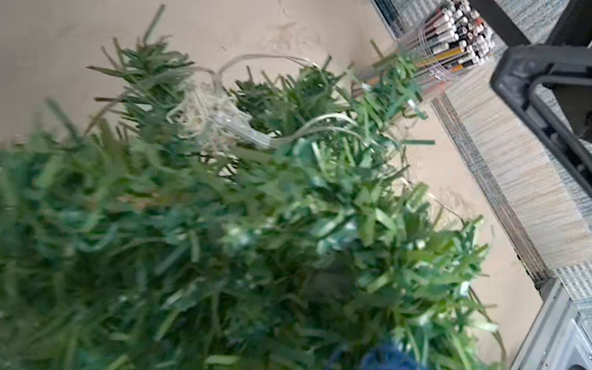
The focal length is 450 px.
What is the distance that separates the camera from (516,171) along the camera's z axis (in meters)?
0.688

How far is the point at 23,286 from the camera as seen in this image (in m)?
0.136

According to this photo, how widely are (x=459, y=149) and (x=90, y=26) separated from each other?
0.498 meters

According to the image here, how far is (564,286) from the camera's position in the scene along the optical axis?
0.710 meters

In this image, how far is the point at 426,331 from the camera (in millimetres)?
114

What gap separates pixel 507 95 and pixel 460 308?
0.076 meters

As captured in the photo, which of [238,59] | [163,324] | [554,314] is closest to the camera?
[163,324]

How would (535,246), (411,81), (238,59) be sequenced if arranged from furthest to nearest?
(535,246), (238,59), (411,81)

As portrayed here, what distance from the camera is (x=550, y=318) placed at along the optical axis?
0.665 meters

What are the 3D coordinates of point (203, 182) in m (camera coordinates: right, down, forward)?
(-0.022, -0.001, 0.126)

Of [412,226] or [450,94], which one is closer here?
[412,226]

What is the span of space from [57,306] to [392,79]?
13.7 cm

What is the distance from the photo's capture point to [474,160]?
740 millimetres

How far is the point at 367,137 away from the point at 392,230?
0.222 ft

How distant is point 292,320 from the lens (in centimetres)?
14.3

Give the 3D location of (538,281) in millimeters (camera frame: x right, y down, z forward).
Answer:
(435, 165, 733)

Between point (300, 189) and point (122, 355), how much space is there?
0.064m

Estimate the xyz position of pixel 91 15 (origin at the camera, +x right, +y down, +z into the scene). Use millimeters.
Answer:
(-188, -153, 492)

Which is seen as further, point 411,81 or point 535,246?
point 535,246

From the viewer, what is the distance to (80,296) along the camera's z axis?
5.43 inches

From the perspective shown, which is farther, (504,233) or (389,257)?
(504,233)

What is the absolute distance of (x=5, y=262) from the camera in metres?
0.134

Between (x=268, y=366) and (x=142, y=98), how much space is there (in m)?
0.146
